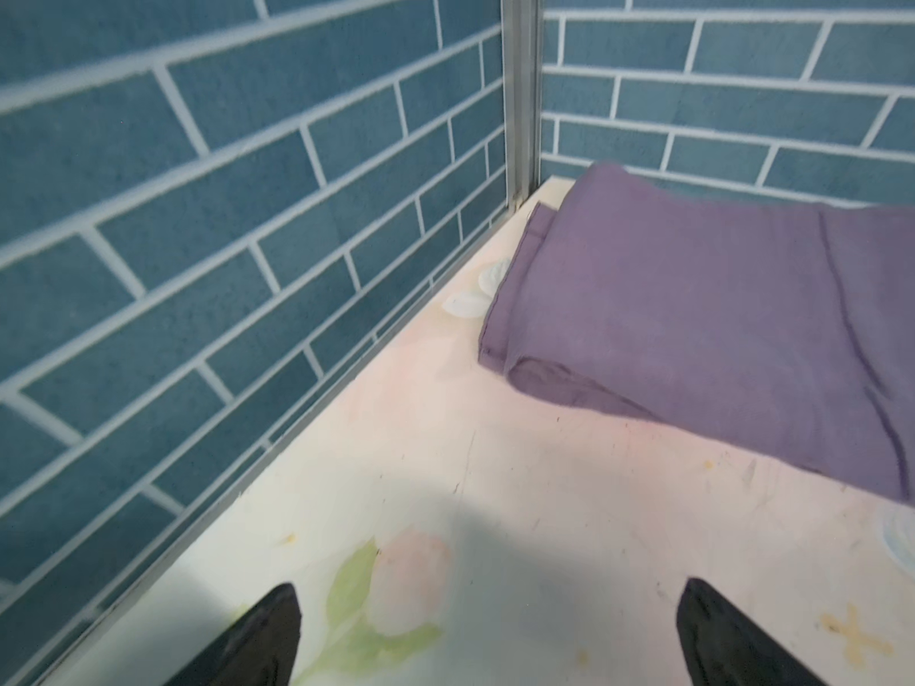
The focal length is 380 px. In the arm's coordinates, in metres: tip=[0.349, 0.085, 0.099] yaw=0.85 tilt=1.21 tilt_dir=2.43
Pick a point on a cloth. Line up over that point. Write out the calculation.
Cloth: at (834, 339)
Spot straight below the gripper: (495, 652)
Error right in the image ≈ 0.201 m
Error up in the image ≈ 0.132 m
Image right, in the arm's axes = (cos(yaw), sin(yaw)) = (cos(0.85), sin(0.85)) = (0.660, 0.751)
Image up, in the arm's axes = (-sin(yaw), cos(yaw)) = (-0.751, 0.660)
Move = error right · image right + error up · image up = 0.201 · (0.660, 0.751) + 0.132 · (-0.751, 0.660) = (0.034, 0.238) m
Target = tip + move = (0.349, 0.085) + (0.034, 0.238) = (0.383, 0.323) m
Distance to move = √(0.034² + 0.238²) = 0.240 m
Already lined up (within 0.02 m)? 0.240 ≥ 0.02, so no
